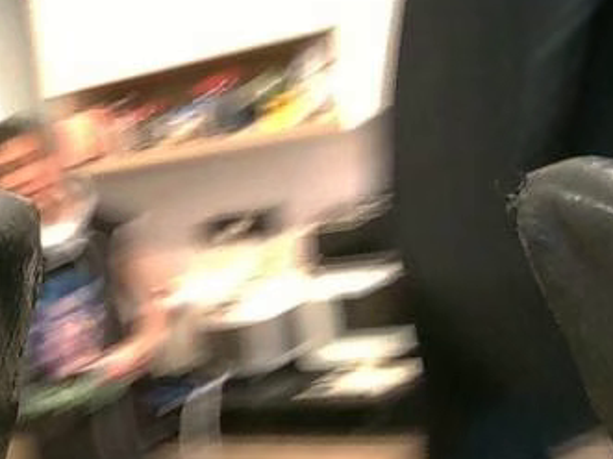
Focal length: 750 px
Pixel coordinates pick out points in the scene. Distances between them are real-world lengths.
What distance separates point x=545, y=226 from point x=6, y=398? 2.7 inches
Please determine how far apart point x=4, y=408 and point x=610, y=347 are. 2.7 inches
From the camera, how far is point x=6, y=398? 3.2 inches
So how far away from us is point x=4, y=408 in this picture? 3.1 inches
